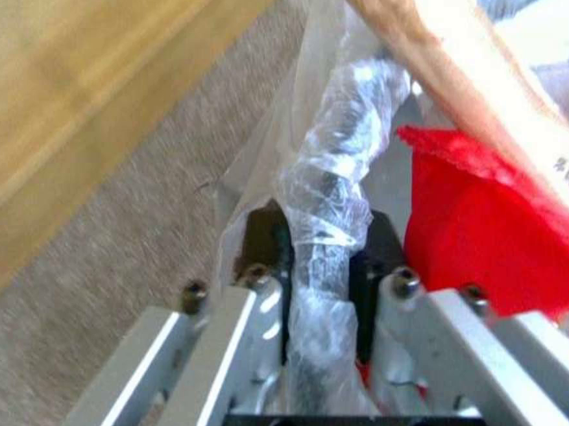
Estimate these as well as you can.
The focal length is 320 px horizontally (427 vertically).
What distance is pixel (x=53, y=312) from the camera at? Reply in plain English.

It's 27.4 cm away.

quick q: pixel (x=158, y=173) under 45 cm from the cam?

yes

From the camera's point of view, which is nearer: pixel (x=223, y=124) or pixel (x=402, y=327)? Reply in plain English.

Pixel (x=402, y=327) is in front.

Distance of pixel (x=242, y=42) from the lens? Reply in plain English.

Approximately 36.5 cm.

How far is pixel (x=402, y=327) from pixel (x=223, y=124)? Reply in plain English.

Just about 28.8 cm.

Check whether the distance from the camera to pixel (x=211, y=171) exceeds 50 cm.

no

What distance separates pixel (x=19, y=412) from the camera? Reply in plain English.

Depth: 25.6 cm.

